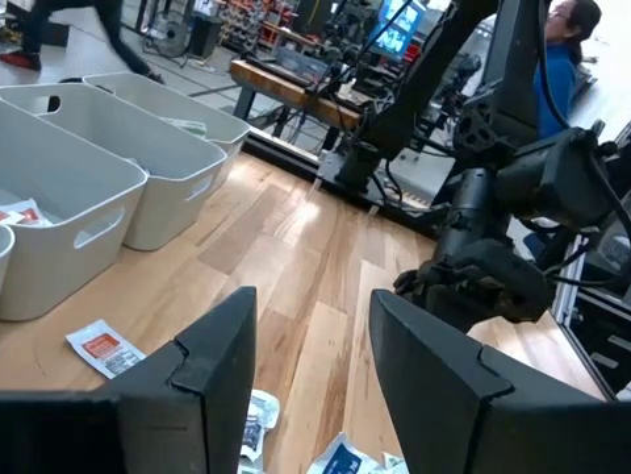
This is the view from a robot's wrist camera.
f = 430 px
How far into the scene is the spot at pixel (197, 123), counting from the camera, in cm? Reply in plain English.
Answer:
The depth of the spot at pixel (197, 123) is 60.1 centimeters.
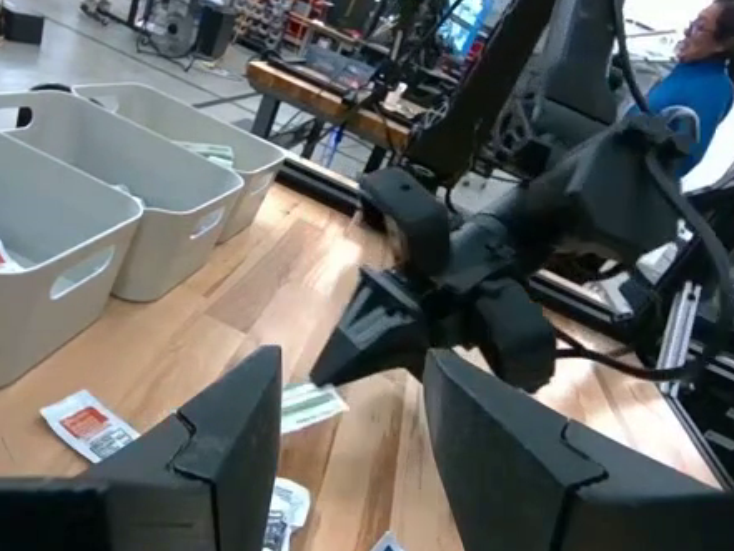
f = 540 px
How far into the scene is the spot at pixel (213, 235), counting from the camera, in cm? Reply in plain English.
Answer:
The depth of the spot at pixel (213, 235) is 44.5 centimeters.
